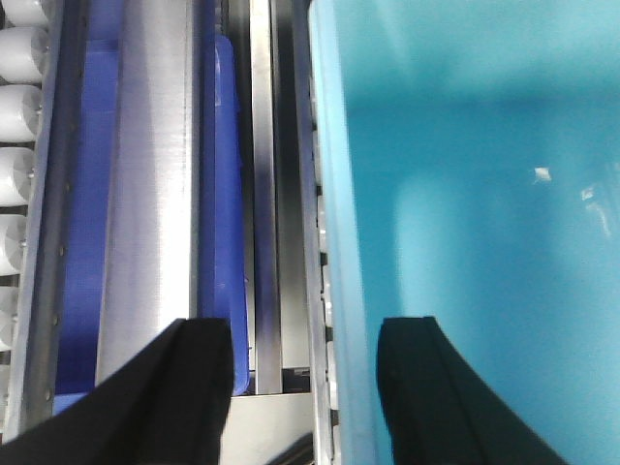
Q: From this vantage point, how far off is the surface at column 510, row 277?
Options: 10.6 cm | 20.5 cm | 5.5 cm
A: 20.5 cm
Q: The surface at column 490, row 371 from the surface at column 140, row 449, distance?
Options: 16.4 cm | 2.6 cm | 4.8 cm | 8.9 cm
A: 16.4 cm
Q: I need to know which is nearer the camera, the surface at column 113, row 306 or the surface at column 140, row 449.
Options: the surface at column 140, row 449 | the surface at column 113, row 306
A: the surface at column 140, row 449
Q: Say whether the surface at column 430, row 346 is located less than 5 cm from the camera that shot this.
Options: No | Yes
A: No
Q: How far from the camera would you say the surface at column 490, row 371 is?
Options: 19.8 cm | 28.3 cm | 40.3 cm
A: 19.8 cm
